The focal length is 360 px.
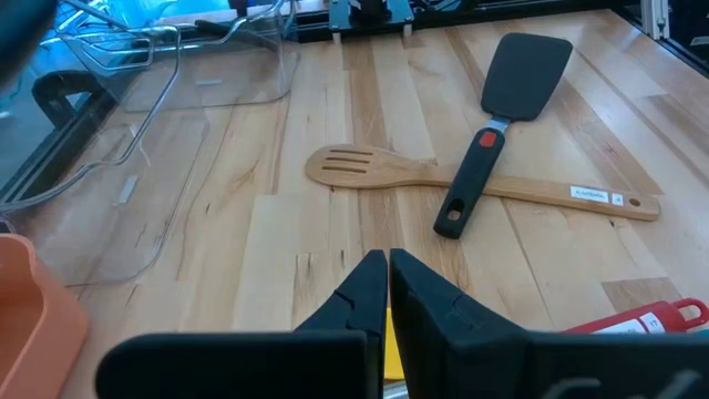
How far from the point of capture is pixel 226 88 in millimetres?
482

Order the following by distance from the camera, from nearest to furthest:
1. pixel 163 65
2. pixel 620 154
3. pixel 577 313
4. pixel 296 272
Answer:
pixel 577 313 < pixel 296 272 < pixel 620 154 < pixel 163 65

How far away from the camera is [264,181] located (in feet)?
1.161

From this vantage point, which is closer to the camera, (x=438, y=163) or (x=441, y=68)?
(x=438, y=163)

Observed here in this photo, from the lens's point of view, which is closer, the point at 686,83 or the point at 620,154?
the point at 620,154

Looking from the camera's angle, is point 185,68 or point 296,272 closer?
point 296,272

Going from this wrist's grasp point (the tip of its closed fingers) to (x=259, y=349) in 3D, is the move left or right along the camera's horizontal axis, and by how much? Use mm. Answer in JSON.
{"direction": "left", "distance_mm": 20}

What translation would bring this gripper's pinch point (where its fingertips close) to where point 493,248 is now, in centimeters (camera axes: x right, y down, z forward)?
(9.5, 1.6, 16.6)

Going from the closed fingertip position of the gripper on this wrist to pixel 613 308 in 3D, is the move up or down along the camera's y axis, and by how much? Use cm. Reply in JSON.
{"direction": "down", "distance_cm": 5.1}

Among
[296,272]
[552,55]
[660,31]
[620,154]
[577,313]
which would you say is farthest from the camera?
[660,31]

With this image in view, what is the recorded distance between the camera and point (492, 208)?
30.2cm

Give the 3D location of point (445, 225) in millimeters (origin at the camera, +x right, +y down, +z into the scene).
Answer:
(69, 17, 277)

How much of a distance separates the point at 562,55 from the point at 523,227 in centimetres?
22.1

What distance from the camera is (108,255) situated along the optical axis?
12.18 inches

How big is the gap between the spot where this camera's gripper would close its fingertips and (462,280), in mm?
169

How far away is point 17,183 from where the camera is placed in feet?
1.205

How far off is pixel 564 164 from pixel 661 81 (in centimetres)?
19.7

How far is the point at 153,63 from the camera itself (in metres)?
0.540

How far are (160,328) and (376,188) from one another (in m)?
0.205

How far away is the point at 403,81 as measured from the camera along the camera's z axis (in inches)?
17.78

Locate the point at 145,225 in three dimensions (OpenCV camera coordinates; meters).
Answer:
(-0.195, 0.020, 0.329)

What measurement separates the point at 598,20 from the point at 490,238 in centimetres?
44.6

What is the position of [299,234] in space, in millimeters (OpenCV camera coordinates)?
(-48, 26, 305)

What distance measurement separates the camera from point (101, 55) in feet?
1.400

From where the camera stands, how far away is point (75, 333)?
0.806ft

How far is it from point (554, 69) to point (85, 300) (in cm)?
48.9

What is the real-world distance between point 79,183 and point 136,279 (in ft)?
0.555
